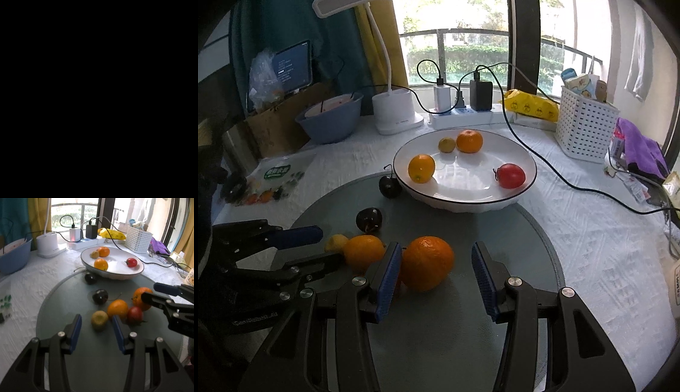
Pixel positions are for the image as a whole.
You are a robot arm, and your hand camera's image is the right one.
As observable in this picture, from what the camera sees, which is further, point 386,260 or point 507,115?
point 507,115

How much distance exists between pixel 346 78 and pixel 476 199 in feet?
1.55

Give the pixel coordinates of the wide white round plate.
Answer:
[524,184]

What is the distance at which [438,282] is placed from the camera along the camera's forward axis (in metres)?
0.12

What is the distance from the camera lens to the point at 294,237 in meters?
0.14

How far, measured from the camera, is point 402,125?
36.0cm

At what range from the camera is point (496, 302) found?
0.07 m

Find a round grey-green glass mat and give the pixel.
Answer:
[513, 235]

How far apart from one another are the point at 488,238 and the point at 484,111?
293mm

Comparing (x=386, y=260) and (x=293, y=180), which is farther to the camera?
(x=293, y=180)

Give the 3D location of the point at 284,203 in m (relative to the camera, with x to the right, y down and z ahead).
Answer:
(-0.244, 0.009, 0.225)

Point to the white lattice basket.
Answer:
(586,132)

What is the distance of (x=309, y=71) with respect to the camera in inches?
13.34

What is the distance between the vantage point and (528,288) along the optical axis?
2.78 inches

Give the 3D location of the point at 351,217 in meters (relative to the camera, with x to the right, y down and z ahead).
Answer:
(-0.099, 0.023, 0.199)

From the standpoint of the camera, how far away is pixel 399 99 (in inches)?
13.89

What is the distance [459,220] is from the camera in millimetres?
188

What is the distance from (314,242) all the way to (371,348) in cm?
11.7

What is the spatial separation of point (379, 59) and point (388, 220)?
0.36 m

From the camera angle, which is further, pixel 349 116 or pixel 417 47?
pixel 417 47
